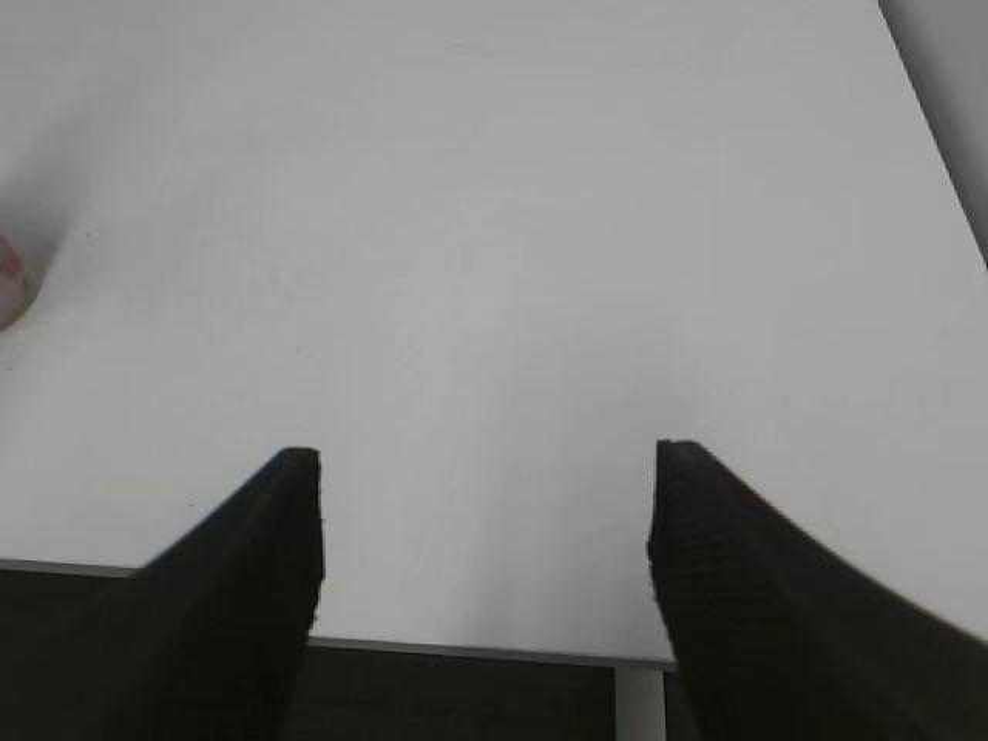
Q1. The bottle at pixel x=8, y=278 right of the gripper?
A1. No.

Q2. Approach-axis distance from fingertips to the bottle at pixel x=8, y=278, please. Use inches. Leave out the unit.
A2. 12.3

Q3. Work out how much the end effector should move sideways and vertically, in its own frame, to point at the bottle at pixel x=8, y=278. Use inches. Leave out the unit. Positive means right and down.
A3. -10.4, 2.8

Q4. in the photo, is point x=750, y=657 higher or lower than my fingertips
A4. Lower.

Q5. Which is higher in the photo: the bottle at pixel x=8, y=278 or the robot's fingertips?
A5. The bottle at pixel x=8, y=278.

